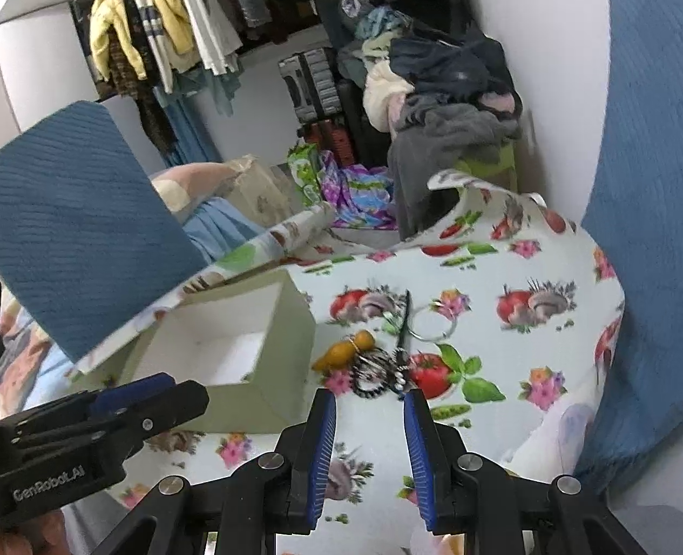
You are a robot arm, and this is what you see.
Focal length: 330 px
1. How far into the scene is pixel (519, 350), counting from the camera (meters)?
0.350 m
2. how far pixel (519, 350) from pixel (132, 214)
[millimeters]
655 mm
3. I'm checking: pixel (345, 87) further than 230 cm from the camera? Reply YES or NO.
NO
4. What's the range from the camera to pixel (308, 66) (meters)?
1.452 m
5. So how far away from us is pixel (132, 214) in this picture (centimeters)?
51.7 cm
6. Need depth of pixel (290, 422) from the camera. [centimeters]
34.6 cm
